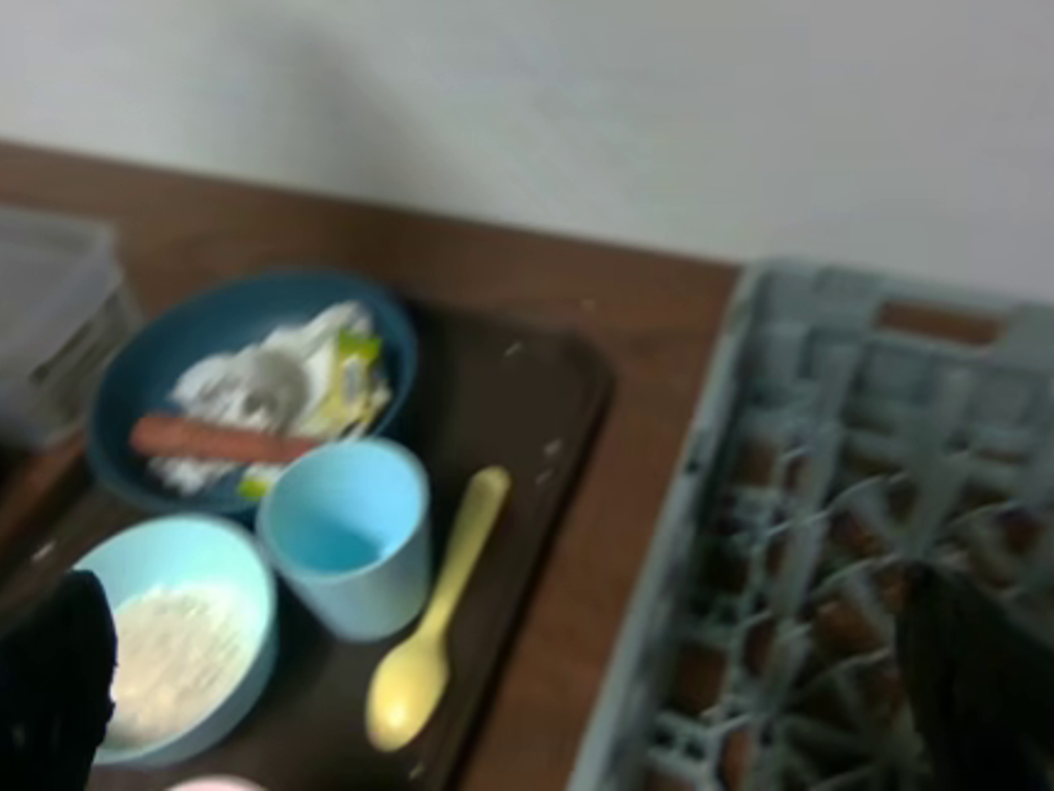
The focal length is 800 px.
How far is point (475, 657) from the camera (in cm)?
39.6
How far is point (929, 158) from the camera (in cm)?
48.7
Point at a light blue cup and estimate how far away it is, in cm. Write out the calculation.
Pixel: (345, 507)
Edge pixels: (342, 443), (342, 637)
Size in the image = 637 − 443 = 194 px
Real size ≈ 9.8 cm
Distance from the camera = focal length × real size ÷ size in the image = 800 × 9.8 ÷ 194 = 40.4 cm
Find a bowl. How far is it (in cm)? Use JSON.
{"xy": [187, 549], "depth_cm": 41.3}
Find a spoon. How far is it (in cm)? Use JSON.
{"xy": [411, 671], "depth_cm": 38.8}
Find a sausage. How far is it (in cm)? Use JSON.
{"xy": [165, 436], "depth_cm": 48.0}
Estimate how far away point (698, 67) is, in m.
0.505
